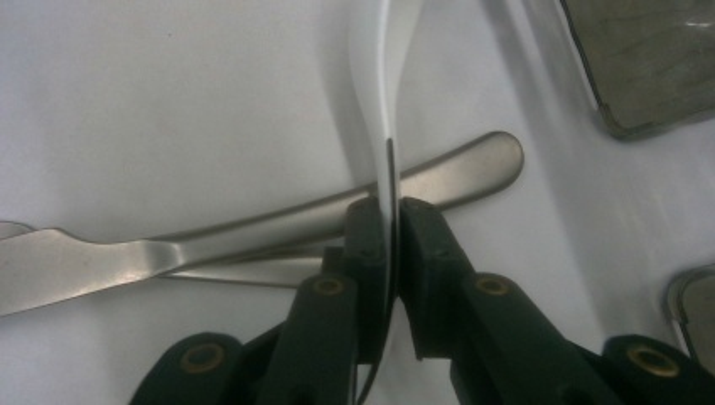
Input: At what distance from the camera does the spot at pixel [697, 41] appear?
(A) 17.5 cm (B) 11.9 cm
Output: (B)
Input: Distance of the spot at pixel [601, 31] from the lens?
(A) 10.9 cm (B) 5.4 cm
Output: (A)
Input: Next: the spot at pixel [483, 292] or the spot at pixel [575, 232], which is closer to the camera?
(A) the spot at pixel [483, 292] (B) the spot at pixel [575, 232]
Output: (A)
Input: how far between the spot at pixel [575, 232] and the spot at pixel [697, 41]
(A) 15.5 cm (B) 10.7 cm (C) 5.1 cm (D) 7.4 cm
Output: (D)
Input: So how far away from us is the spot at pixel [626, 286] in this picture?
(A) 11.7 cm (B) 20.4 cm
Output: (A)
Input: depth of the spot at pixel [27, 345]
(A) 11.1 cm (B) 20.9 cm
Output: (A)
